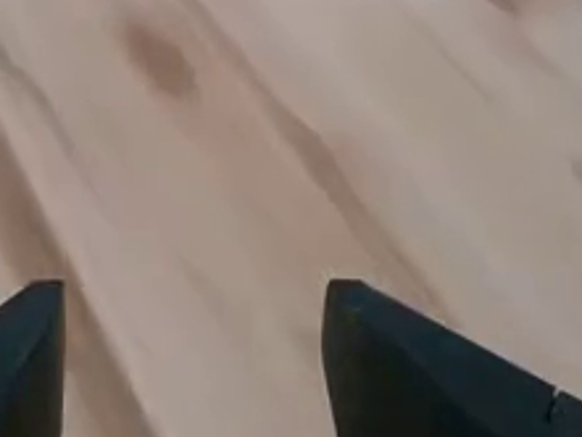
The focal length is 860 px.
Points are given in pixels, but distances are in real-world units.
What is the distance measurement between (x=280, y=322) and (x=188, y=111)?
0.270 feet

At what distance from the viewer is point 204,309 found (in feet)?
0.79

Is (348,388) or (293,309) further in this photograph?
(293,309)

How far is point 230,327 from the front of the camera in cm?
24.1

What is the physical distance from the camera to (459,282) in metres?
0.28

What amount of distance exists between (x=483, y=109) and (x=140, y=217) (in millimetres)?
144

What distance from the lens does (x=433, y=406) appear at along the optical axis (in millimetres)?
80

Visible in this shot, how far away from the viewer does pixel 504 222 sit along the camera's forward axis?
298mm

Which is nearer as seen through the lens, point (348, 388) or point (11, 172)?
point (348, 388)

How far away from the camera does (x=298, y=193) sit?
279mm

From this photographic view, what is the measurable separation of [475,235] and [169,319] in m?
0.11

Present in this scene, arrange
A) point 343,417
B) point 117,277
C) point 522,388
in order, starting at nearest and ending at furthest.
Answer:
point 522,388 < point 343,417 < point 117,277

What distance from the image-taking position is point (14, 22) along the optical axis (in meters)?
0.29

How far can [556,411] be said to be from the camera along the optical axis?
0.250 feet

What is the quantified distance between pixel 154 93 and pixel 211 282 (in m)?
0.08

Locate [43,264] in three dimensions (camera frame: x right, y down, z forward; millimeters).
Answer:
(-70, 13, 234)

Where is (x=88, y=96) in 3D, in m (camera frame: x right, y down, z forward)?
(-0.068, -0.041, 0.278)

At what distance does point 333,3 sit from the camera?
34.7 cm

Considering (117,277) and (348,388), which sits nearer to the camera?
(348,388)

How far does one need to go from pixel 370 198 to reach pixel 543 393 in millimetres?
208

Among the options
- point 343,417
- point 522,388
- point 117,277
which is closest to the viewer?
point 522,388

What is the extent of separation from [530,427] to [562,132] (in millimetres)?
280

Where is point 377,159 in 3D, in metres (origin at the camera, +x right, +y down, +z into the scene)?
(0.028, -0.020, 0.300)
